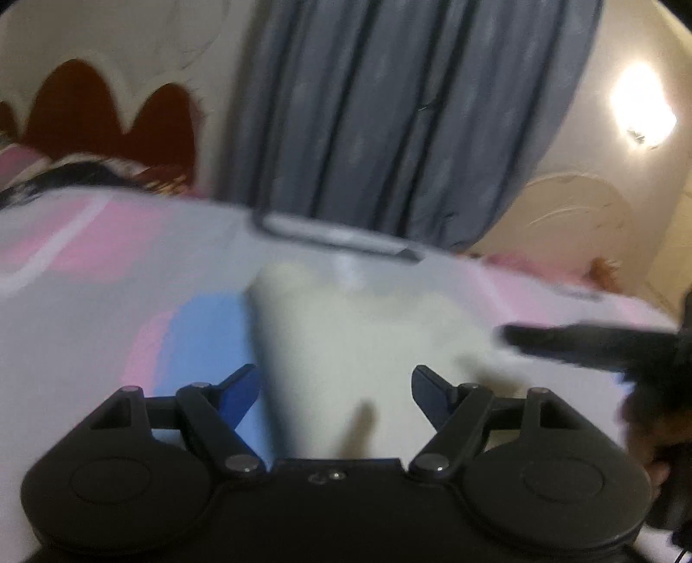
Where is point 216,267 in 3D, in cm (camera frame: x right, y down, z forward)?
(-11.7, -2.7, 29.7)

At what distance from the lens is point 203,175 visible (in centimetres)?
115.7

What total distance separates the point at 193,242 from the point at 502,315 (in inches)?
15.34

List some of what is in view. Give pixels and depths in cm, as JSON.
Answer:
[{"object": "bed", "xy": [108, 303], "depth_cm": 21.1}, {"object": "cream garment", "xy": [358, 346], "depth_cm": 21.7}]

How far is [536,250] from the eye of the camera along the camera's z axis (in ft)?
5.127

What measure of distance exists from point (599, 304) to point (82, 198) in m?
0.993

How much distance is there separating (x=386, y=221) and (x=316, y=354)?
1.221 metres

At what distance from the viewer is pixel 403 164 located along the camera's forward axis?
1216 millimetres

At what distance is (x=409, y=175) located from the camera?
4.102ft

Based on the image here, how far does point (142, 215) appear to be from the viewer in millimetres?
325

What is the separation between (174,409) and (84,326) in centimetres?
16.9

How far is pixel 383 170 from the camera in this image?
4.128ft

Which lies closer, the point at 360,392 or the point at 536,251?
the point at 360,392

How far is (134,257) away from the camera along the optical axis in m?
0.265

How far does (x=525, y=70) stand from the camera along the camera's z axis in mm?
981

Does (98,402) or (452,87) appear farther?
(452,87)

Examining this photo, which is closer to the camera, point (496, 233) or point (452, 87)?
point (452, 87)

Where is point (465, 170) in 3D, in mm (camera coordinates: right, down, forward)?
(538, -525, 1205)
